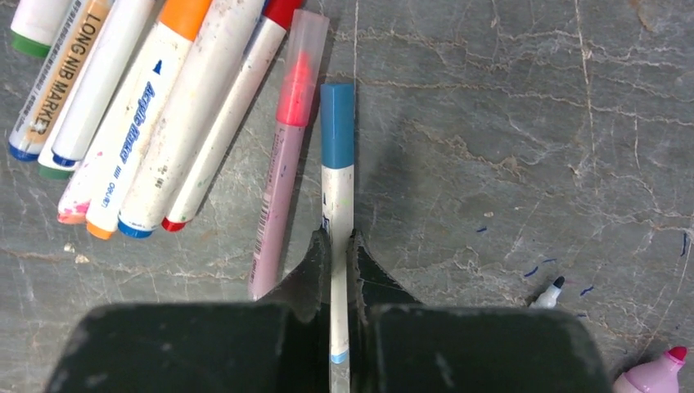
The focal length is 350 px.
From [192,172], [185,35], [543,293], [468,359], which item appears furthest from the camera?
[543,293]

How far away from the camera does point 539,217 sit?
148mm

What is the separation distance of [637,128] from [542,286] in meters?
0.074

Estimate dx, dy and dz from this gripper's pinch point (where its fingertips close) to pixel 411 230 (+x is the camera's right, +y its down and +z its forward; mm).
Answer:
(30, -3, 3)

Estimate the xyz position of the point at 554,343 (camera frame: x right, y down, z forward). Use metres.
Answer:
(0.019, 0.013, 0.032)

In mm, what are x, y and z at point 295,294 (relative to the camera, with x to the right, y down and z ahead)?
(-12, 22, 81)

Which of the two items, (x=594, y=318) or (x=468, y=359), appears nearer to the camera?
(x=468, y=359)

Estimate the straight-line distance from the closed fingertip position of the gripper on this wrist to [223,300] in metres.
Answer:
0.067

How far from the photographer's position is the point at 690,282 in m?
0.155

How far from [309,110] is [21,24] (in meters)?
0.102

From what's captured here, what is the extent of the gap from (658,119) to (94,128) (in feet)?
0.697

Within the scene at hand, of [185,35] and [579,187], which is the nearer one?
[185,35]

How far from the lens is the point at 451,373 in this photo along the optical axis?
30 mm

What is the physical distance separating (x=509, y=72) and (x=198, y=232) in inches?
5.63

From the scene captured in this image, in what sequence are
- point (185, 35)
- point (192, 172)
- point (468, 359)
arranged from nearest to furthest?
point (468, 359) < point (185, 35) < point (192, 172)

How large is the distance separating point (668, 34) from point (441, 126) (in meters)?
0.084

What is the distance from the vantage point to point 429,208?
14.9 cm

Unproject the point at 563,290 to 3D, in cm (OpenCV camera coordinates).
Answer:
(9.9, 4.2, 15.9)

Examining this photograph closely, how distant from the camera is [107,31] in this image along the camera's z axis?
11.5 centimetres

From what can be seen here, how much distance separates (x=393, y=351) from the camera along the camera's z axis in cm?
3.2

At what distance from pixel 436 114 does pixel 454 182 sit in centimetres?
2.9

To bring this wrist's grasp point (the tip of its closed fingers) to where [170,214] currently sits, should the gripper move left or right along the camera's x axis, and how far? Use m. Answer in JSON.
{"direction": "left", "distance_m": 0.068}

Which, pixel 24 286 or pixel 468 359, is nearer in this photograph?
pixel 468 359

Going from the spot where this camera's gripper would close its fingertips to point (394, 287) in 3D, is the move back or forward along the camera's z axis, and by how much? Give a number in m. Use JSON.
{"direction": "back", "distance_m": 0.062}

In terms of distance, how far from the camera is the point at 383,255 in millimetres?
156

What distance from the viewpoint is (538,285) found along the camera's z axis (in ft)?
0.520

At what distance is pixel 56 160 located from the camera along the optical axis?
0.130m
